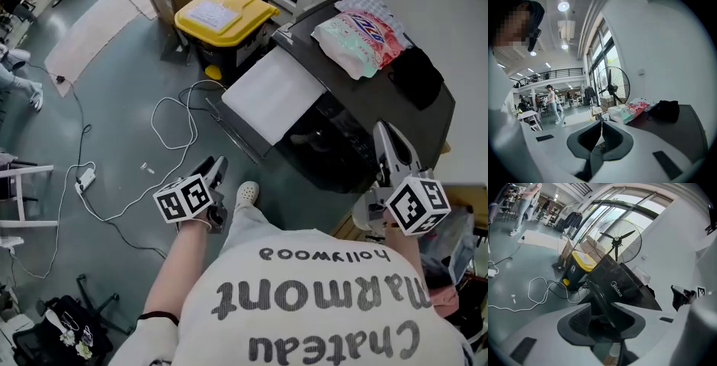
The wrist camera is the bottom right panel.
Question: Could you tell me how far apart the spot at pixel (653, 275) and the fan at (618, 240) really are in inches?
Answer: 34.3 in

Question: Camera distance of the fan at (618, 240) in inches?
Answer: 33.0 in

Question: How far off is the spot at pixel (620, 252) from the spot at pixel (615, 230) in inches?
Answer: 39.3 in

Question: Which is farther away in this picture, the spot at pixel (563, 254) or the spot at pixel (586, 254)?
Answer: The spot at pixel (563, 254)

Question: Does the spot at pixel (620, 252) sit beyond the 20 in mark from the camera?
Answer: Yes

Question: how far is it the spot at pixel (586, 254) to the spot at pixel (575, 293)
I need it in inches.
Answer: 28.0 in

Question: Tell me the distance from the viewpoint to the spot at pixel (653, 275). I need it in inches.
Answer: 33.2 in

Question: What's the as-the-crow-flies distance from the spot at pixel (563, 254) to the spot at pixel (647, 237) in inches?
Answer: 72.5 in

